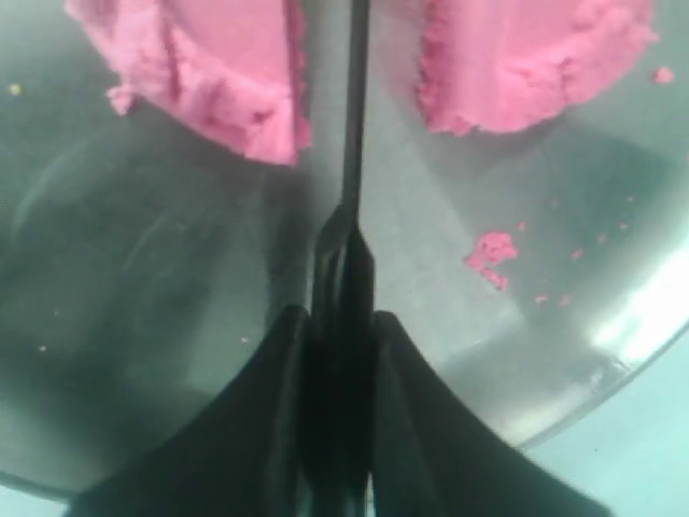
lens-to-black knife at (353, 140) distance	119 mm
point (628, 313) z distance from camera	154 mm
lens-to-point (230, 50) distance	85 mm
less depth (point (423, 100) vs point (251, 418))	Point (251, 418)
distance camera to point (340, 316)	107 mm
